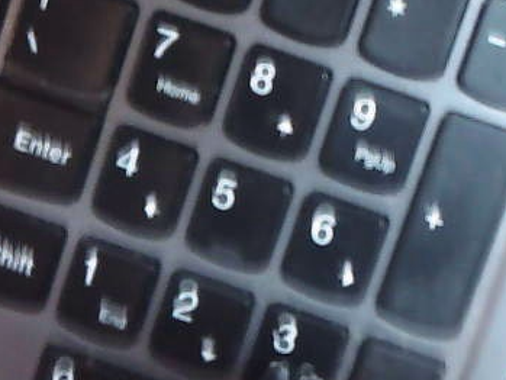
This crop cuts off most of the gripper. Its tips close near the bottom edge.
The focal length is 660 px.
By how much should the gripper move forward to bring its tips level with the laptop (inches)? approx. 1.1 in
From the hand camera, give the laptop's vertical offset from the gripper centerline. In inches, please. up by 1.5 in
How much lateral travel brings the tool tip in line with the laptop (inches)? left by 0.3 in
